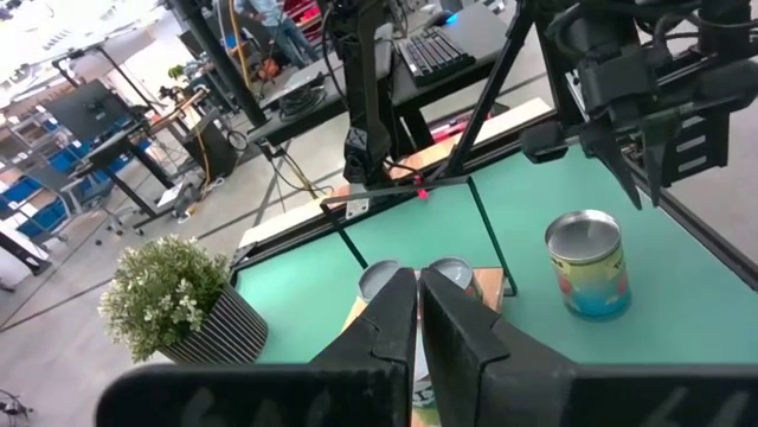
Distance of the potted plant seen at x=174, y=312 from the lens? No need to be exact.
50 centimeters

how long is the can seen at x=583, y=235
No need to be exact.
11 centimeters

